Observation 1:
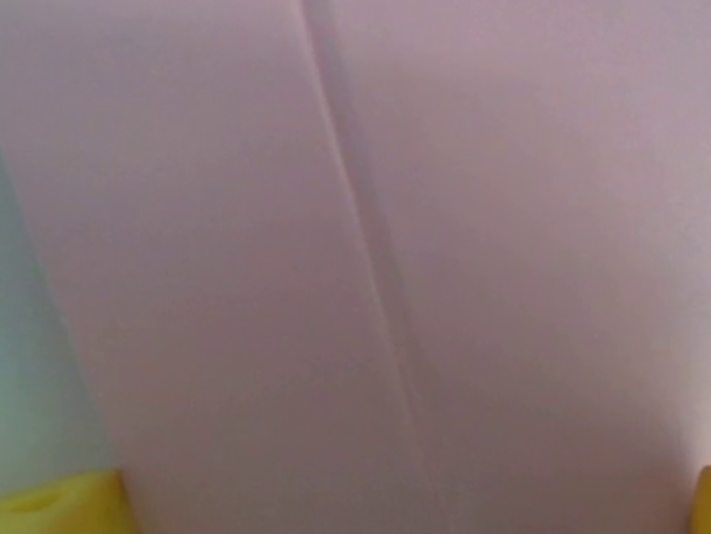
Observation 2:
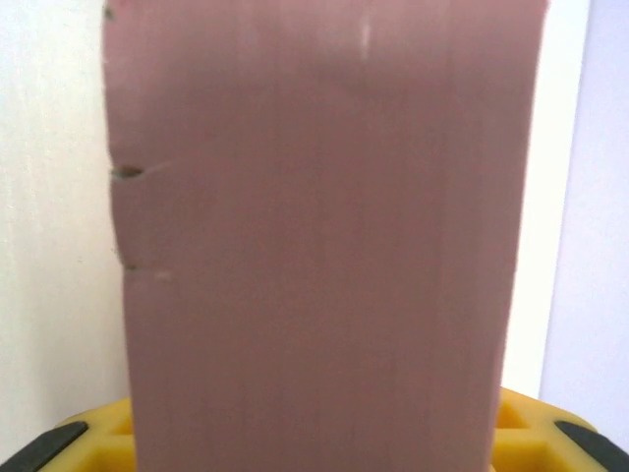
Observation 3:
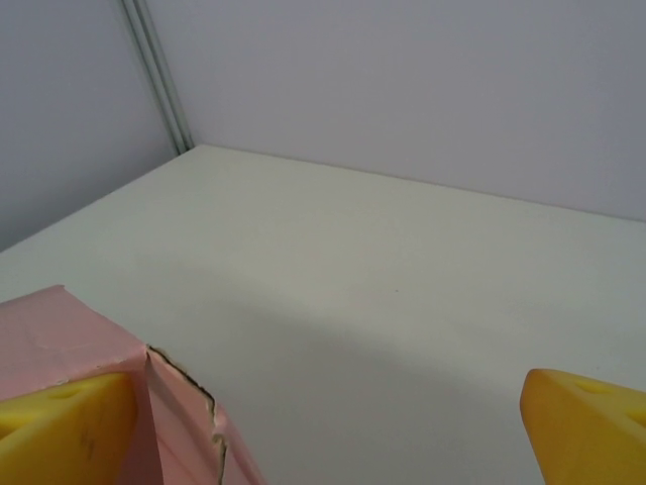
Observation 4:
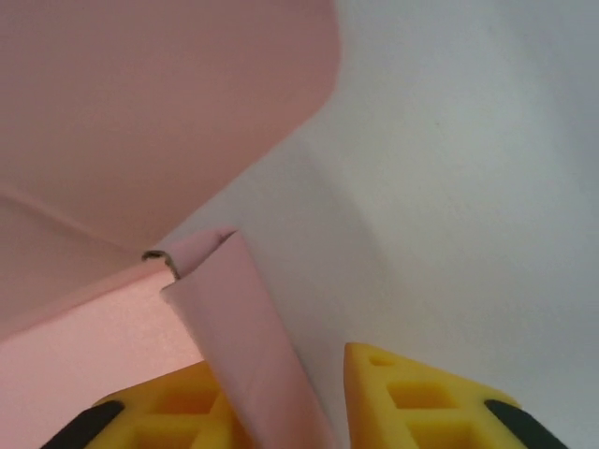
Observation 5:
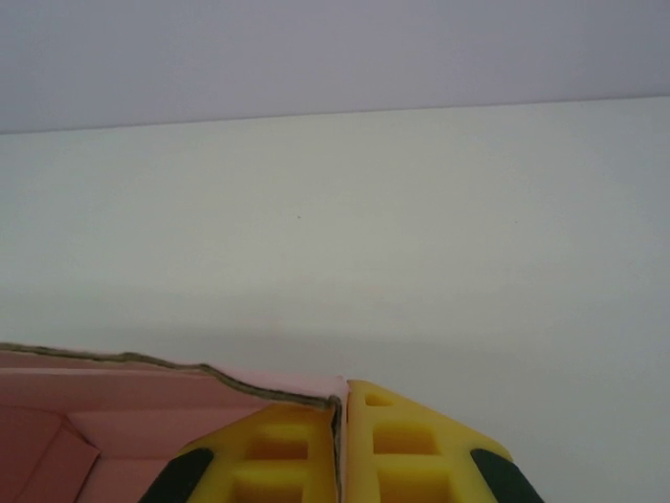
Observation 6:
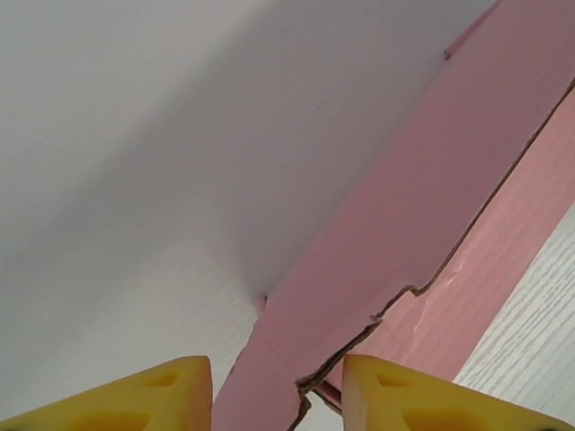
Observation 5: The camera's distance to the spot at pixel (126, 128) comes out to 0.548 m.
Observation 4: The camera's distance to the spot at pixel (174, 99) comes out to 0.087 m.
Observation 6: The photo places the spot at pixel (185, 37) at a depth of 0.228 m.
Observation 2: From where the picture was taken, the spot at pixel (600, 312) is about 0.397 m away.
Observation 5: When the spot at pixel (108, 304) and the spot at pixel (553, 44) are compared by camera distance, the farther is the spot at pixel (553, 44).
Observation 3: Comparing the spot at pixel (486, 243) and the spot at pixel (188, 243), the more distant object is the spot at pixel (188, 243).
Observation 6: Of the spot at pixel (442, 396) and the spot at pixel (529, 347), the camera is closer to the spot at pixel (442, 396).
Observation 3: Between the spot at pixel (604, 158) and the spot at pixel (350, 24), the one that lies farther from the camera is the spot at pixel (350, 24).
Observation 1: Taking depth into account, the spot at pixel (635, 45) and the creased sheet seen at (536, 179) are 0.021 m apart.
